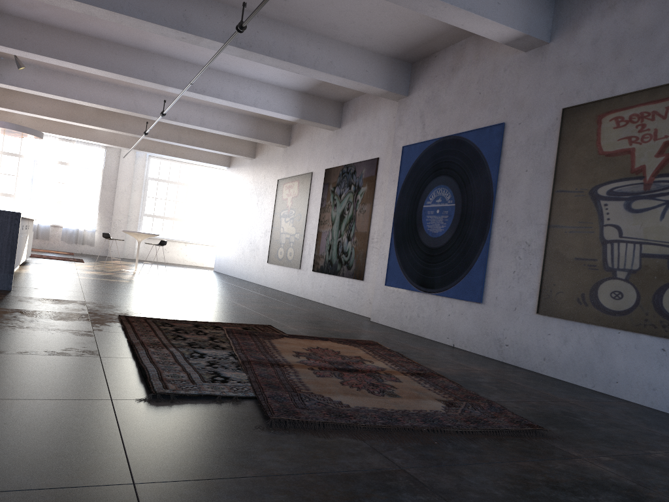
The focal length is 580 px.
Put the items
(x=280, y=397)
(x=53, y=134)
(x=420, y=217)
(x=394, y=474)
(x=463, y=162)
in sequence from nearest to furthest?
(x=394, y=474)
(x=280, y=397)
(x=463, y=162)
(x=420, y=217)
(x=53, y=134)

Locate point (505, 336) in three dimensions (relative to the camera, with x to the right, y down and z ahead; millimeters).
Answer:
(1594, 791, 6305)

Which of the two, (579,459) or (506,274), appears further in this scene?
(506,274)

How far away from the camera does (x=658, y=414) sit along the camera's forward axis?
4.48m

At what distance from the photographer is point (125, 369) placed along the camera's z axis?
371 centimetres

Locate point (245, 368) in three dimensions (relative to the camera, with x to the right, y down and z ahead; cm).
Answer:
(-80, 74, 407)

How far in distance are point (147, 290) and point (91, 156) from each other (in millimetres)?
12560

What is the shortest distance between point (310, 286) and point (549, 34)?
7079 mm

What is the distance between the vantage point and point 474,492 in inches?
92.7

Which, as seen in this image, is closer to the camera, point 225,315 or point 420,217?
point 225,315

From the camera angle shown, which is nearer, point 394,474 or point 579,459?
point 394,474

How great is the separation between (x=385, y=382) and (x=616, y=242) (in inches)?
100.0

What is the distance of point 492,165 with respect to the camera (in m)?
6.81

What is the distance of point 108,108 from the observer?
1231 centimetres

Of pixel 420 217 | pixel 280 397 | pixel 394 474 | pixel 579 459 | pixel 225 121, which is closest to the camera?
pixel 394 474

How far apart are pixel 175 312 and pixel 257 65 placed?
4.83 meters

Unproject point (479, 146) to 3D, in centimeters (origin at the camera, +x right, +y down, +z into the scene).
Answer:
(147, -143, 706)

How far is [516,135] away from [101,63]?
692 centimetres

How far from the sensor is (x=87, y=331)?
495cm

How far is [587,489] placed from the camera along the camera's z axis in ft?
8.39

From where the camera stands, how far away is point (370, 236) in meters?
9.81

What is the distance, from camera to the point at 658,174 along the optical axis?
16.0 ft

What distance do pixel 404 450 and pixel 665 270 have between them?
3.10 m
